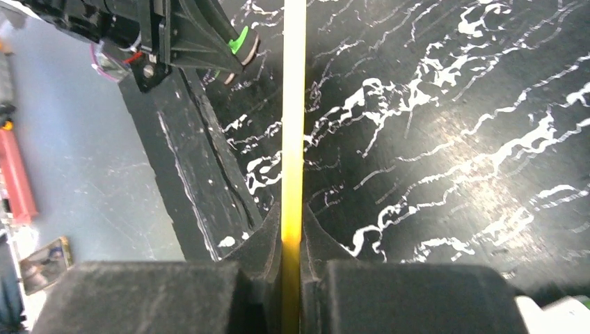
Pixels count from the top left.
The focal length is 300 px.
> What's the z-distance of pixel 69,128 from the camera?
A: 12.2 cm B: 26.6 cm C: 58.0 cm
C
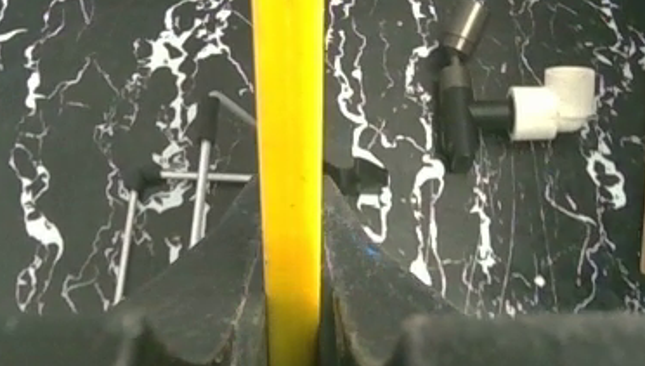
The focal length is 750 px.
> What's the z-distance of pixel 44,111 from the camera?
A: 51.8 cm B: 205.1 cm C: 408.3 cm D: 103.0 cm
A
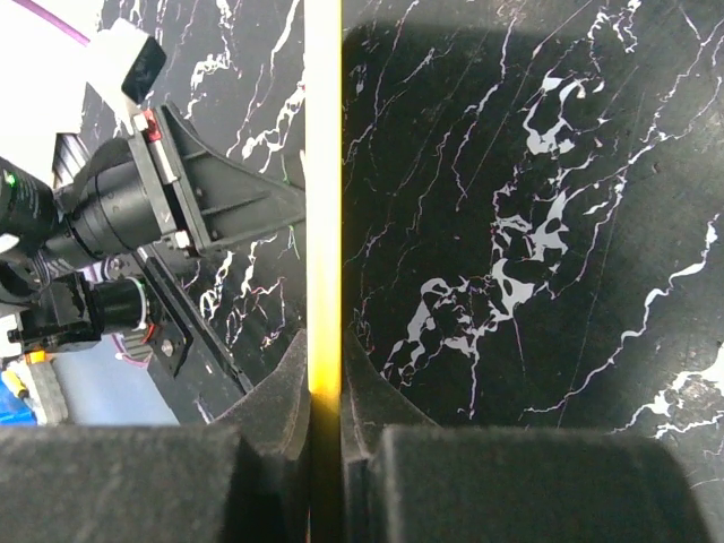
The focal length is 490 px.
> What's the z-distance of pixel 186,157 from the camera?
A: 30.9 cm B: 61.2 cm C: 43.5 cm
A
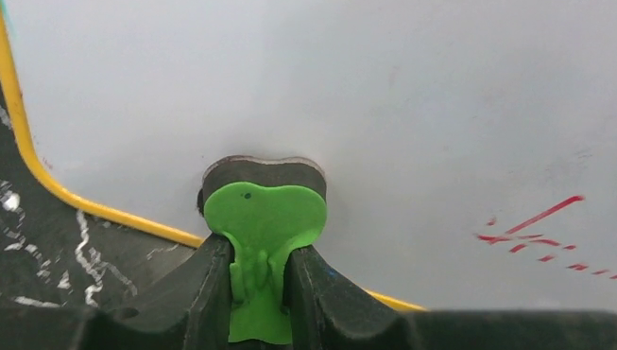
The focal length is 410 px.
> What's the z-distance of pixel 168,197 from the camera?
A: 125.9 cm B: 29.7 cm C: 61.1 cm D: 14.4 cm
D
